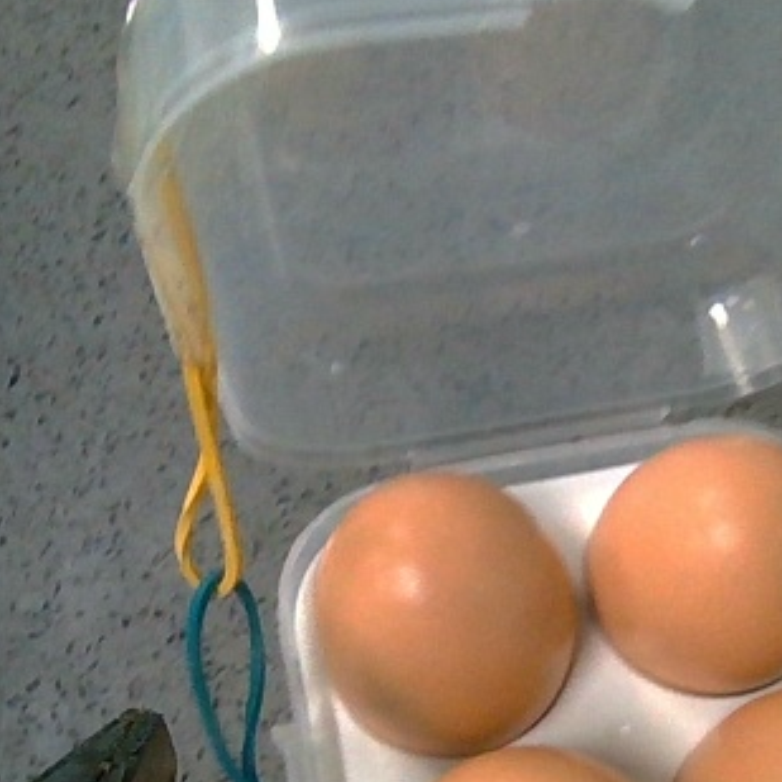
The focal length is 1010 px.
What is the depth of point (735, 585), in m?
0.15
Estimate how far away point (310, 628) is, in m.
0.16
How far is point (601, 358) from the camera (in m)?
0.19
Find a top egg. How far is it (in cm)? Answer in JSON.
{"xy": [444, 601], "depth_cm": 14.0}
